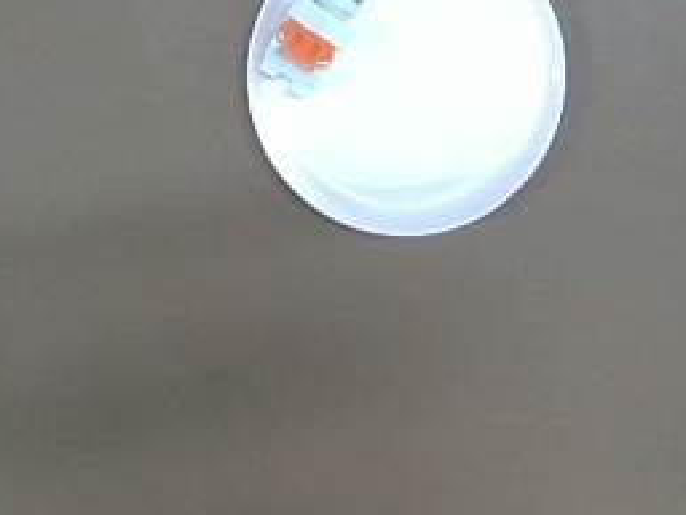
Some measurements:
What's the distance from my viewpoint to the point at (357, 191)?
62.2 centimeters

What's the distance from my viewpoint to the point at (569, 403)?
64.6 centimeters

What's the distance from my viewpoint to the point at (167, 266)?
64.1 centimeters

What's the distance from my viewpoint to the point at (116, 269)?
64.3 centimeters

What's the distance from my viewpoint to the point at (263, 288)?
64.1 centimeters

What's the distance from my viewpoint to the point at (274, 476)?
66.4 centimeters

